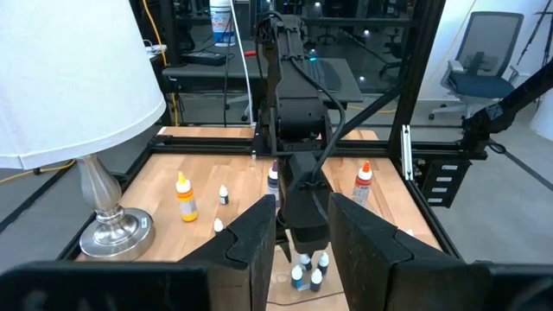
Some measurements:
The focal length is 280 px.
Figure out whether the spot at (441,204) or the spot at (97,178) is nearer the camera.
the spot at (97,178)

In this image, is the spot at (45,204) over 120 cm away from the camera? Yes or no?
yes

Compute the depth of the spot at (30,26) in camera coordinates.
~26.9 cm

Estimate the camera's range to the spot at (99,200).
~46.9 cm

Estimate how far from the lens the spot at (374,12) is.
~342.0 cm

